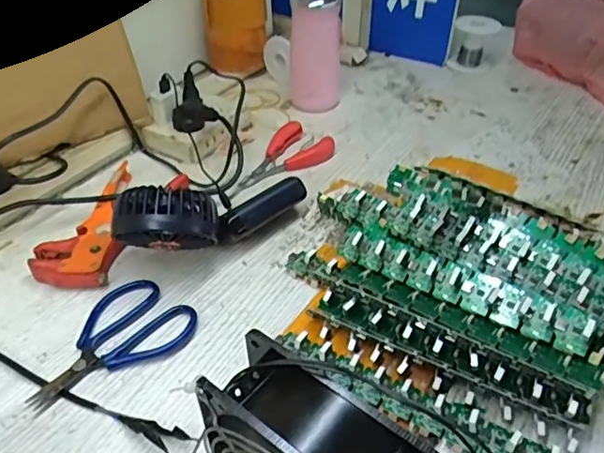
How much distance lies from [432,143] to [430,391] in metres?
0.323

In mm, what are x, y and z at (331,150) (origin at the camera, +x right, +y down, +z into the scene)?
(33, -85, 598)

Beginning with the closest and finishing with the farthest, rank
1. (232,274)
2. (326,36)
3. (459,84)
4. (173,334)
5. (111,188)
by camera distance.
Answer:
(173,334) → (232,274) → (111,188) → (326,36) → (459,84)

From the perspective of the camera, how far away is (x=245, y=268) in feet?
1.544

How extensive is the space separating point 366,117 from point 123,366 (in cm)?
41.6

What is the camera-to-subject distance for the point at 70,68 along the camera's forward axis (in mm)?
528

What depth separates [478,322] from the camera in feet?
1.250

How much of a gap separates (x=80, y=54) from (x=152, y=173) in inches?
5.40

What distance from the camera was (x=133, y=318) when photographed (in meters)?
0.427

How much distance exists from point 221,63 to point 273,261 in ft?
1.172

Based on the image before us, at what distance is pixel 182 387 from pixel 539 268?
0.272 metres

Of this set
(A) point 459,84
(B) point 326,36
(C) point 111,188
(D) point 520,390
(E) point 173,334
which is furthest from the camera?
(A) point 459,84

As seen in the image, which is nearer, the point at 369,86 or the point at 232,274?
the point at 232,274

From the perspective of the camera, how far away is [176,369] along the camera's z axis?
392 millimetres

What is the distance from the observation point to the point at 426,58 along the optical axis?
76.8 centimetres

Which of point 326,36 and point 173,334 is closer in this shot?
point 173,334

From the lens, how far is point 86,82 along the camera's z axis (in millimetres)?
529

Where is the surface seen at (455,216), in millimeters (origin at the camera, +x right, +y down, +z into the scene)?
(125, -8, 435)

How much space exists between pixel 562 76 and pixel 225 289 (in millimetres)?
549

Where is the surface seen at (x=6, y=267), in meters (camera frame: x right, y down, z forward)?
(-0.264, 0.037, 0.471)

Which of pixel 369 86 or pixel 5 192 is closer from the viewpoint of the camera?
pixel 5 192

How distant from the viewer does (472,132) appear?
63.0cm

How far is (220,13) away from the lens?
0.681 m
